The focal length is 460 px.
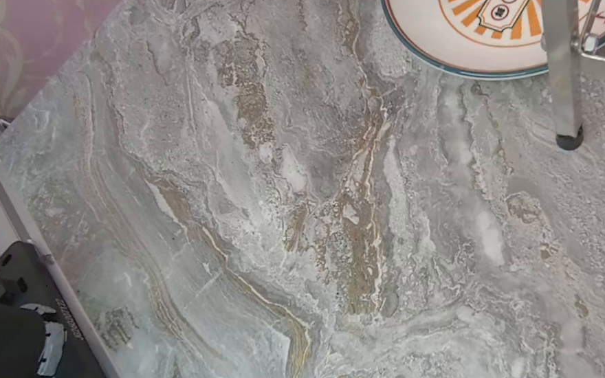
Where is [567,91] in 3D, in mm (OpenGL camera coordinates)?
(132, 46, -209)

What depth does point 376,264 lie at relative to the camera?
0.954 feet

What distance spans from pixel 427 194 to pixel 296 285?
0.103 m

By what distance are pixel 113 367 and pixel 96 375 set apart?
0.035 ft

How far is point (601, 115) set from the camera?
0.246 metres

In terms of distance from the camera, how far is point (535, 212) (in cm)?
24.7

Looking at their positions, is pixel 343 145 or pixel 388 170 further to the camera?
pixel 343 145

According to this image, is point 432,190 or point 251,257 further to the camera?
point 251,257

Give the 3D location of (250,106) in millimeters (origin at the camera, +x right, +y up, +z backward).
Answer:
(-36, 61, -401)

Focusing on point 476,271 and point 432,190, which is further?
point 432,190

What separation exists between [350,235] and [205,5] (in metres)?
0.279

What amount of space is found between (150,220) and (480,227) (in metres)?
0.263

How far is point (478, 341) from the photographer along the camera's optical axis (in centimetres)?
24.0

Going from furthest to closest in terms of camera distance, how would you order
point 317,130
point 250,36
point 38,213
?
1. point 38,213
2. point 250,36
3. point 317,130

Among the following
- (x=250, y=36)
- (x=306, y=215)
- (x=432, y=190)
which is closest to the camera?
(x=432, y=190)

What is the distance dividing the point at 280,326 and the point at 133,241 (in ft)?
0.510

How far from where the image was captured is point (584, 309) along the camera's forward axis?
0.215 m

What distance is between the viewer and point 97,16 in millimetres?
628

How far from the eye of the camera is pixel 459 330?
0.248 m

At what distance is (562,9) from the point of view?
17.1 centimetres

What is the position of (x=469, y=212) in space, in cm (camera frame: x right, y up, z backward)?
(10.3, -1.3, -27.0)

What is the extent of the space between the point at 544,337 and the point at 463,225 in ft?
0.254

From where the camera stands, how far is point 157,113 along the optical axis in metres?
0.454
